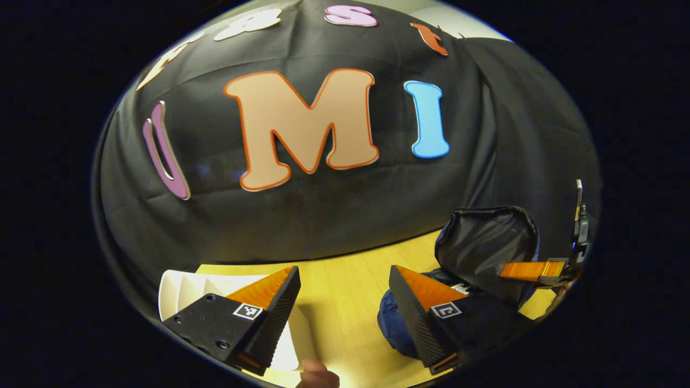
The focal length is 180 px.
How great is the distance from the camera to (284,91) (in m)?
0.300

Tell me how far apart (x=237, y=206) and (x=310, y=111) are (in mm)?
328

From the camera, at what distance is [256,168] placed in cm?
35.2

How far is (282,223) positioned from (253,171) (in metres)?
0.188

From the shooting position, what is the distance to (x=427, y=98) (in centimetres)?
42.8

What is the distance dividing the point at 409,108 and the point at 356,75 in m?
0.193

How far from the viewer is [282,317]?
0.081 metres

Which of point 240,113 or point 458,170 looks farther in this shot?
point 458,170

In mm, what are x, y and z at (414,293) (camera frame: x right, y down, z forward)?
(46, 72, 91)

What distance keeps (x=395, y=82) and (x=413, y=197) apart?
0.424 metres

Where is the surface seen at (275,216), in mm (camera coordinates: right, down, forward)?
(-190, 58, 439)

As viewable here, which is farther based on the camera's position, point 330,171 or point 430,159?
point 430,159

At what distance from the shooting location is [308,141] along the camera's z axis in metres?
0.372

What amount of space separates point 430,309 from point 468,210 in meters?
0.298

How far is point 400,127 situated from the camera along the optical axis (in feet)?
1.459

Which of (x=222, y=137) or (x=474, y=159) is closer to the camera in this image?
(x=222, y=137)

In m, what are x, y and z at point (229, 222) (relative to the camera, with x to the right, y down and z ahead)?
(-0.331, 0.083, 0.413)

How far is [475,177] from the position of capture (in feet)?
1.986

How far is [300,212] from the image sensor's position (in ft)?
1.489

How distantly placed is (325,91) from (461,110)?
52.9 centimetres

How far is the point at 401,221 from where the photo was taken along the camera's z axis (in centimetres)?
57.4

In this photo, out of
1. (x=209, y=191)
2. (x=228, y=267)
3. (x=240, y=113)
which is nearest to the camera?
(x=240, y=113)

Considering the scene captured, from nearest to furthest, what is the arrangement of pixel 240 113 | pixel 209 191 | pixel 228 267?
pixel 240 113 < pixel 209 191 < pixel 228 267
